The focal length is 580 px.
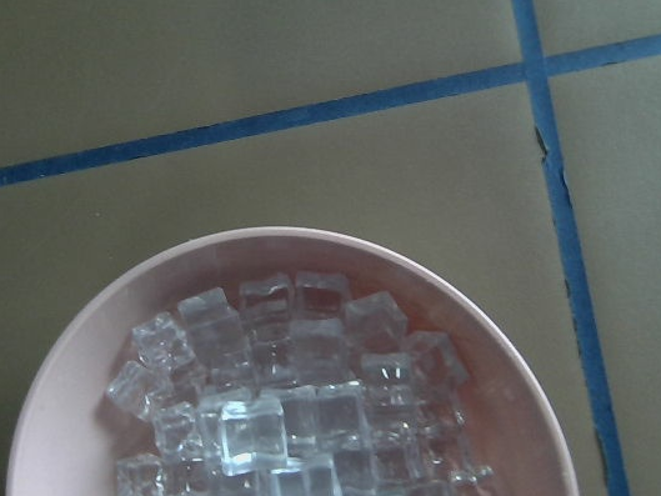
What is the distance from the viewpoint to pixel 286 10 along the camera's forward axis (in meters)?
0.309

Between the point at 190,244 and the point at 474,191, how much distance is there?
15.4cm

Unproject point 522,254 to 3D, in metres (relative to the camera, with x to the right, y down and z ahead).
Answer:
(0.096, 0.003, 0.291)

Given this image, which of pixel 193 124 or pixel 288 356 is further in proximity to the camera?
pixel 193 124

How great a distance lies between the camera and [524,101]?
0.965ft

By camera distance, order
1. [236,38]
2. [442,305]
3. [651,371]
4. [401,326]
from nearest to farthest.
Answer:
[442,305]
[401,326]
[651,371]
[236,38]

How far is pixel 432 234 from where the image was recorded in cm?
29.6

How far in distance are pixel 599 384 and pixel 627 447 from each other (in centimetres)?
3.3

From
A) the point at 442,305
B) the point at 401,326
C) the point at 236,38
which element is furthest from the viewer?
the point at 236,38

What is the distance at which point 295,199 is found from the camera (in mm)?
304

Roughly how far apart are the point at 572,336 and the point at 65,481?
9.47 inches

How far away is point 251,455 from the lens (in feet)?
0.780

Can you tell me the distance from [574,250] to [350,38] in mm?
157

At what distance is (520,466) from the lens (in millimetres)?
222

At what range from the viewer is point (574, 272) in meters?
0.288

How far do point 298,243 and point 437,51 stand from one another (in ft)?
0.485

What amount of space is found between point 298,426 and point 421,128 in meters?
0.160

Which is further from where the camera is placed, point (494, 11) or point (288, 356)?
point (494, 11)

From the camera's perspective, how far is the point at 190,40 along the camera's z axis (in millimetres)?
313

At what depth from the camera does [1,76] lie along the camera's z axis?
323 millimetres

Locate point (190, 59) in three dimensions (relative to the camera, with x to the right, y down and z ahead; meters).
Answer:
(-0.076, -0.102, 0.313)

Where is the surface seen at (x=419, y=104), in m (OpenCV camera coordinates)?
(0.046, -0.074, 0.299)

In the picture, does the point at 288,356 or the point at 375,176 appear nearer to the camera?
the point at 288,356
